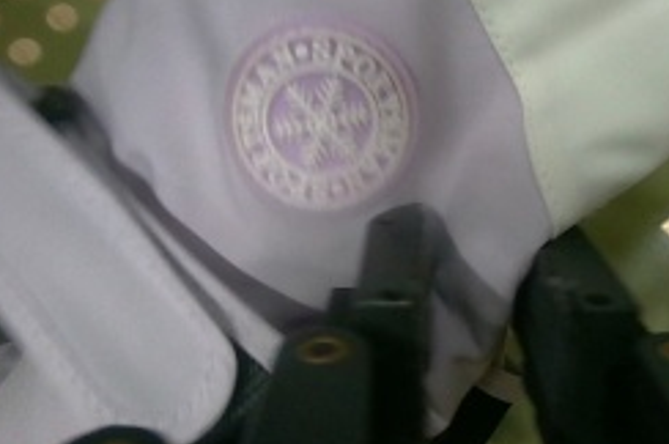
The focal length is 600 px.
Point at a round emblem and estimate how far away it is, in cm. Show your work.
Position in the image: (319, 89)
Edges: (231, 117), (412, 117)
Size in pixels = 412 − 231 = 181 px
Actual size ≈ 2.7 cm
Distance from the camera = focal length × actual size / size in pixels = 600 × 2.7 / 181 = 9.0 cm
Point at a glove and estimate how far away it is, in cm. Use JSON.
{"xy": [360, 58], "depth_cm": 8.7}
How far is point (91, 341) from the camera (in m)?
0.086
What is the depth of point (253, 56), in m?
0.088
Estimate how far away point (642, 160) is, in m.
0.088
